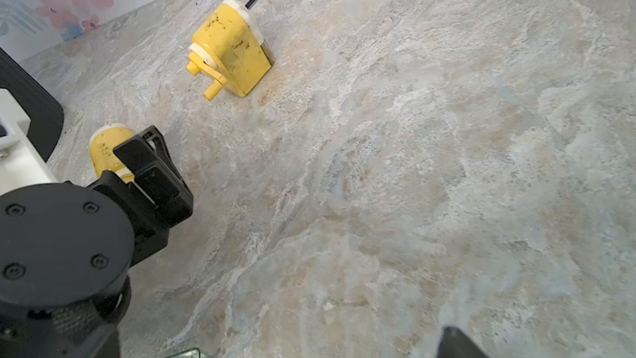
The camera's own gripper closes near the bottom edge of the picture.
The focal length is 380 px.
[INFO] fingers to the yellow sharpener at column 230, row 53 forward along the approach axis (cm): 33.2
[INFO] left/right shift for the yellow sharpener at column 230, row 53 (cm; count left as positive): 6.1
